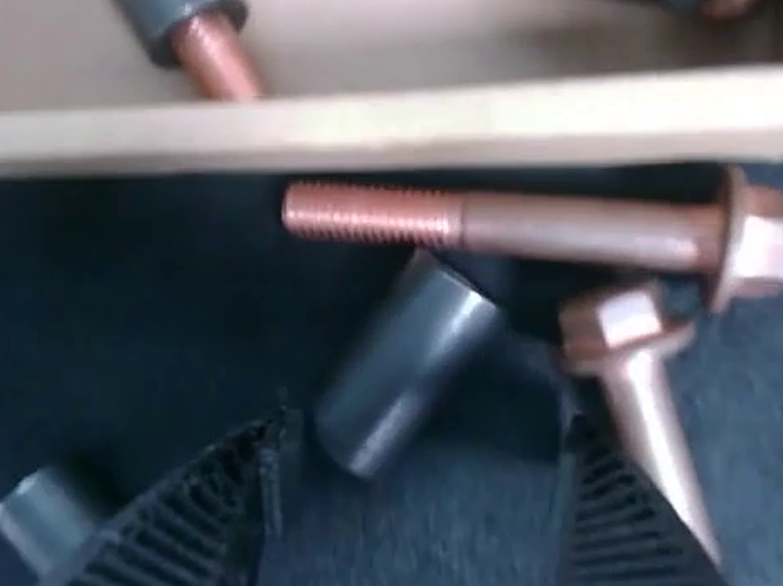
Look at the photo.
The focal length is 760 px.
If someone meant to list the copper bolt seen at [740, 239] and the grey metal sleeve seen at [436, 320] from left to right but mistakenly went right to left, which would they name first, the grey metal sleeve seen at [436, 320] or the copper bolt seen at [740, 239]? The copper bolt.
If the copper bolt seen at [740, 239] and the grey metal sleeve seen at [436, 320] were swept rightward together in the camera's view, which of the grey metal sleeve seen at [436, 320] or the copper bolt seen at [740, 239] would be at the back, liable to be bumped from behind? The grey metal sleeve.
